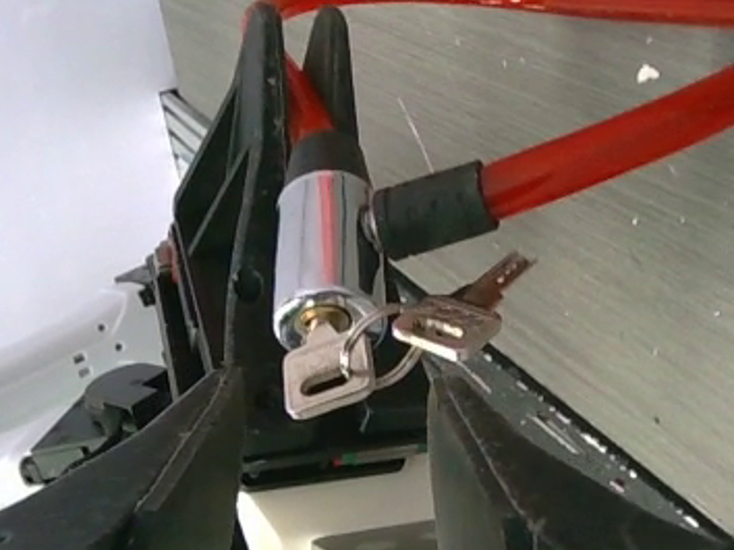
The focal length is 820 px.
Is the point at column 732, row 362 nearer than 18 cm to the camera or not?

Nope

Measure the straight-line distance from the point at column 123, row 11 to the key seen at column 318, row 382. Measure in cm.

75.6 cm

Given the point at column 23, row 119 and the key seen at column 318, row 382, return the one farther from the camera.

The point at column 23, row 119

Which is nearer to the camera, would you say: the point at column 123, row 11 or the point at column 706, row 299?

The point at column 706, row 299

At what distance from the camera does the point at column 500, row 534 appear, in cm?

7.8 cm

How far back from the lens is the point at column 299, row 486, in cm?

22.6 cm

Roughly how far is the point at column 732, row 362 from the point at column 299, row 486 in the actual scene, in cm?

19.1 cm

